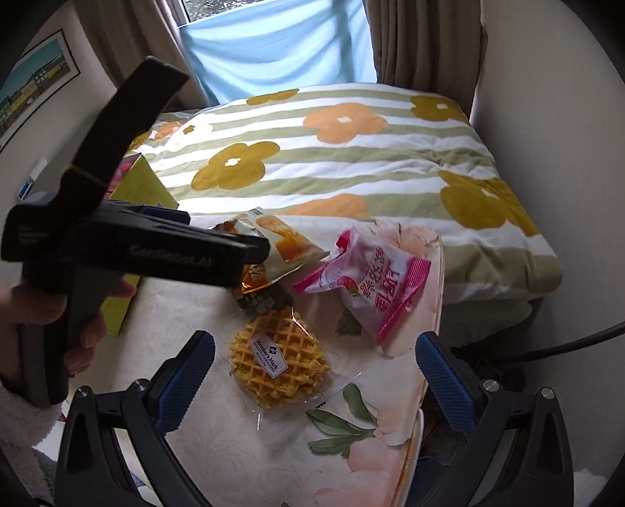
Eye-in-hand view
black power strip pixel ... Not found
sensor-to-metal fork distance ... Not in the image
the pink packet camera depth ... 8.2 in
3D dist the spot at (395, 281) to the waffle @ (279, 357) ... 5.0 in
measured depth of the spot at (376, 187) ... 19.4 in
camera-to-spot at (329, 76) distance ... 40.6 in
